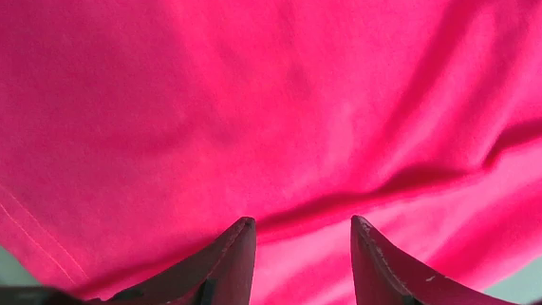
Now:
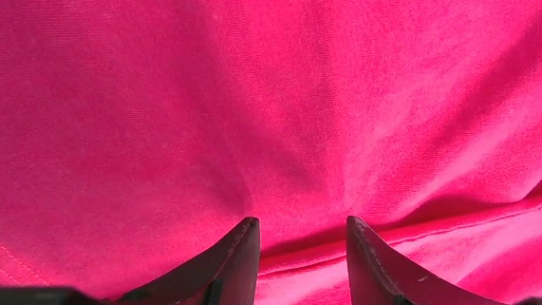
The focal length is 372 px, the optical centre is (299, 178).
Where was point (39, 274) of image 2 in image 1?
[62, 246]
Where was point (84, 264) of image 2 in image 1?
[100, 237]
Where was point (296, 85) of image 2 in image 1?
[270, 70]
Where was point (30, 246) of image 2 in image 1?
[56, 219]
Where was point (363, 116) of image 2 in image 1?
[328, 95]
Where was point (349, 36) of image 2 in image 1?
[309, 27]
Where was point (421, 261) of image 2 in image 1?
[398, 230]
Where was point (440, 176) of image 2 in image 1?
[403, 147]
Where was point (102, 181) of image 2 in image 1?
[115, 158]
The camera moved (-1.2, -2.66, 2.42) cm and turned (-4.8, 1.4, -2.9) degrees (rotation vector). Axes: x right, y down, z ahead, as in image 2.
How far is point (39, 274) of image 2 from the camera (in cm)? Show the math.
Match in image 1: (62, 246)
Lens distortion: small
With the camera's turn undone = (62, 246) rotated by (4.8, -1.4, 2.9) degrees = (49, 203)
Disparity in y = 203 − 274 = -71 px
Pixels from centre = 203 − 178 = 25 px
Depth = (focal length × move down − pixels from centre × move ahead) / disparity = (372 × (-2.66) − 25 × 2.42) / (-71) = (-989.52 − 60.5) / (-71) = -1050.02 / (-71) = 14.8 cm
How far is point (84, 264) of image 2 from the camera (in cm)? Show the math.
Match in image 1: (100, 237)
Lens distortion: small
With the camera's turn undone = (100, 237) rotated by (4.8, -1.4, 2.9) degrees = (88, 196)
Disparity in y = 196 − 264 = -68 px
Pixels from centre = 196 − 178 = 18 px
Depth = (focal length × move down − pixels from centre × move ahead) / disparity = (372 × (-2.66) − 18 × 2.42) / (-68) = (-989.52 − 43.56) / (-68) = -1033.08 / (-68) = 15.2 cm
